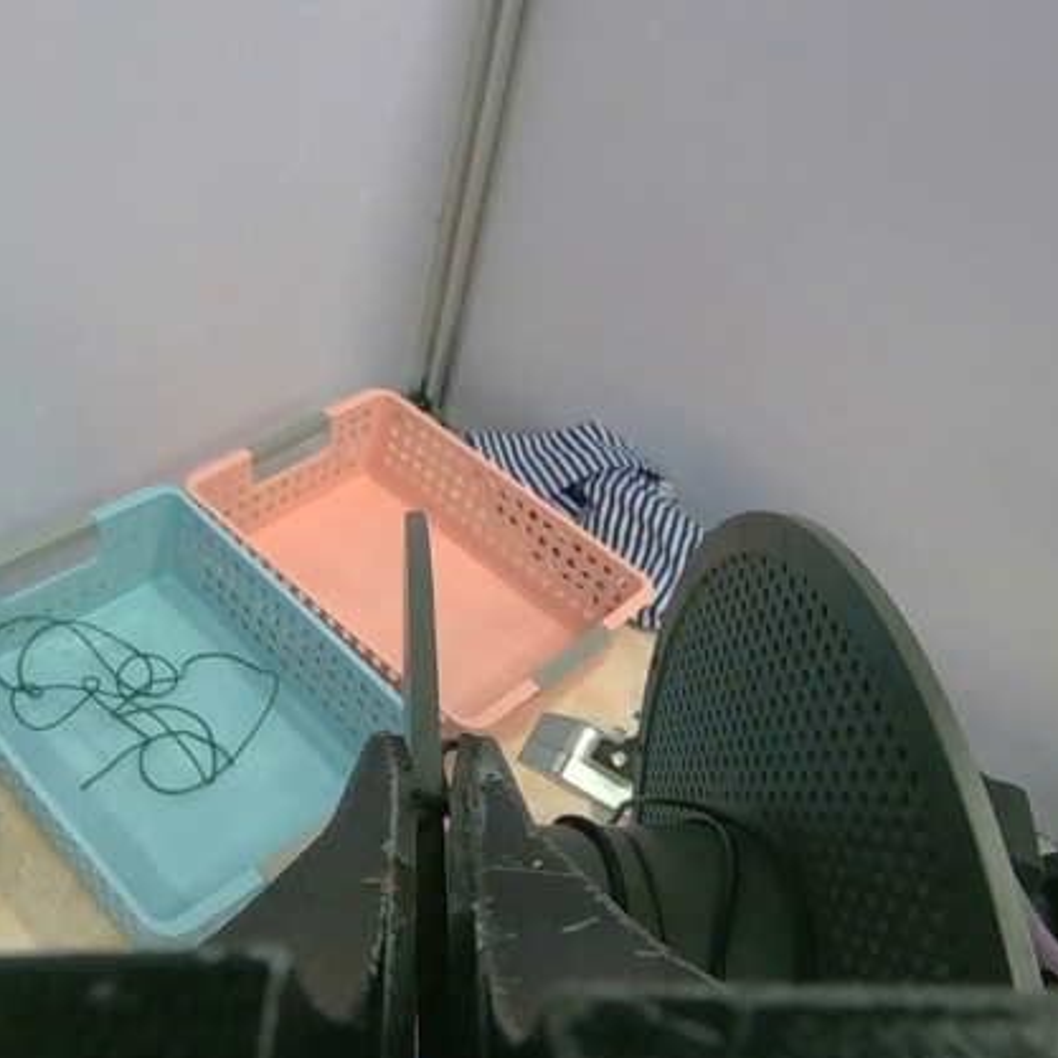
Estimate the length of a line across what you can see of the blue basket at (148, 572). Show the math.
Actual size ≈ 22.0 cm
Opposite edges: (19, 795), (281, 587)
Apparent size = √((281 - 19)² + (795 - 587)²) = 335 px
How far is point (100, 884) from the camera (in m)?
0.605
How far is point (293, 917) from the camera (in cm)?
8.4
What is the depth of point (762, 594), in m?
0.189
